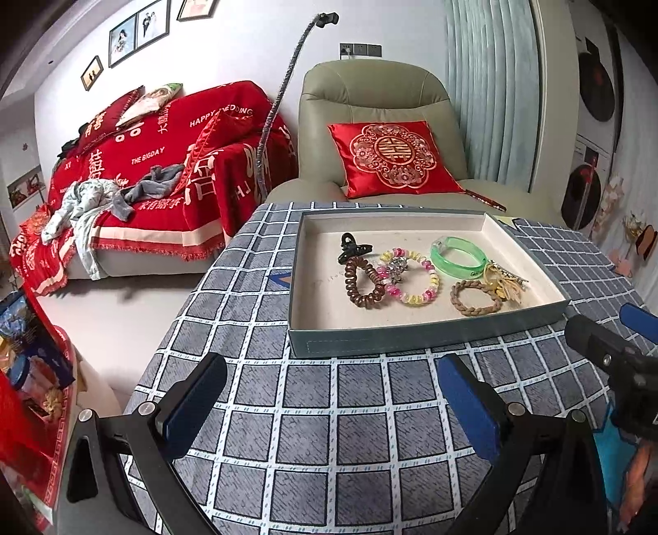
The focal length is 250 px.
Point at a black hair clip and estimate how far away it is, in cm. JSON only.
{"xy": [350, 247], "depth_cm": 28.8}
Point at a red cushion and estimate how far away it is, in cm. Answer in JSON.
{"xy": [385, 157], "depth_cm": 78.0}
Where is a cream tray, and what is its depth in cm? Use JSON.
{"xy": [325, 309], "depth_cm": 23.7}
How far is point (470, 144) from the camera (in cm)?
104.8
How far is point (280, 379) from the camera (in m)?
0.183
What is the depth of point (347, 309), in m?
0.235
